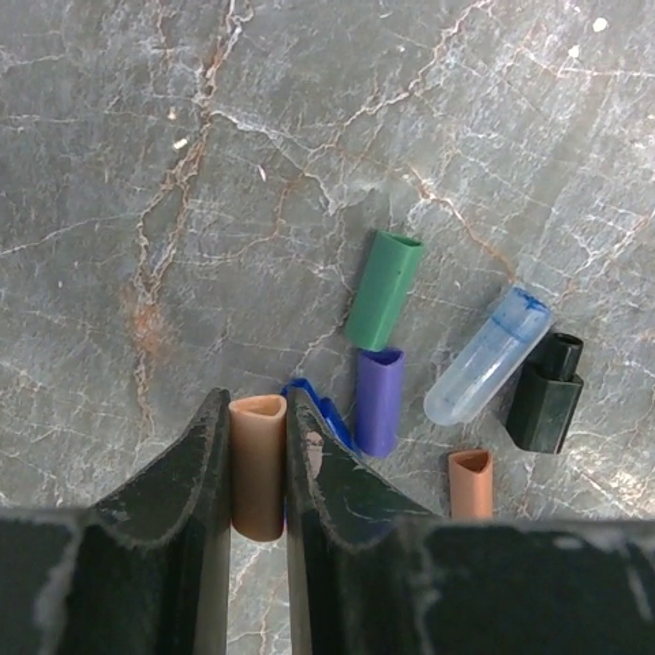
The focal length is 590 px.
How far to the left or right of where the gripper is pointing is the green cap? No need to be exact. right 0.03 m
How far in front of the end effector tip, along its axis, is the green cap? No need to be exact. about 0.03 m
